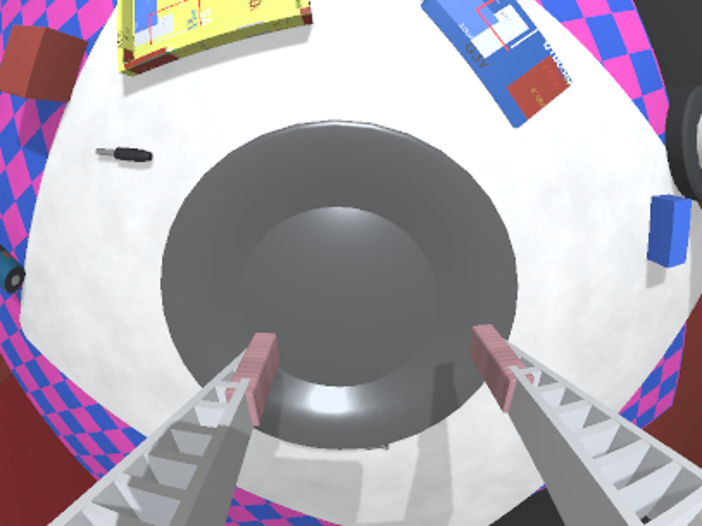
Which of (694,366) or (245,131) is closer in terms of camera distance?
(245,131)

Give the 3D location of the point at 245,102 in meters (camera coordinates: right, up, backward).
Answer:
(-0.055, 0.082, -0.157)

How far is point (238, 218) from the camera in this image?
0.165 m

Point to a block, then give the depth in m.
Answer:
[668,230], 0.158 m

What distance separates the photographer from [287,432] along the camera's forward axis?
0.652 ft

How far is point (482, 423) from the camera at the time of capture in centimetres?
22.2

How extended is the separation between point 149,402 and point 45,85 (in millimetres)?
234

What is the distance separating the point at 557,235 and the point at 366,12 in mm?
167

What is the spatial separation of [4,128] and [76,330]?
0.174 meters

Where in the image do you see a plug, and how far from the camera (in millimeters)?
(126, 154), 156 millimeters

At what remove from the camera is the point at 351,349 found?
195 mm

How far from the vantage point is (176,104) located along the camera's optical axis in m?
0.156

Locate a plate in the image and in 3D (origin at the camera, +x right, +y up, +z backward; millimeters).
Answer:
(340, 278), at (-6, -8, -182)

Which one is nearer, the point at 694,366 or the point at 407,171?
the point at 407,171

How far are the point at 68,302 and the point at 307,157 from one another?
0.214 metres

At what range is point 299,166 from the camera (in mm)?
155

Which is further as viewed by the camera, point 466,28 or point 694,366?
point 694,366

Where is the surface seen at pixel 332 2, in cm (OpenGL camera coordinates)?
(-1.0, 13.5, -14.0)

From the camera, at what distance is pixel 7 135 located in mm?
154

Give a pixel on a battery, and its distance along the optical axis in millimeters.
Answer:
(0, 264), 163 millimeters

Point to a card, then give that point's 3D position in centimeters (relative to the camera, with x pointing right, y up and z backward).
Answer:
[499,43], at (8.1, 11.7, -14.5)

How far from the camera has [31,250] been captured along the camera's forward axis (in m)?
0.182
